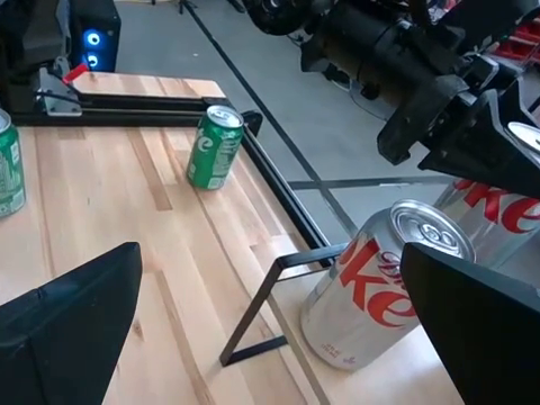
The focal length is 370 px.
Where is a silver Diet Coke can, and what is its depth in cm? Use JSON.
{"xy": [357, 309], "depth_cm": 22.4}
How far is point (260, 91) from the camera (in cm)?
279.9
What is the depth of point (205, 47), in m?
3.076
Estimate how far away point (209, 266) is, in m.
0.476
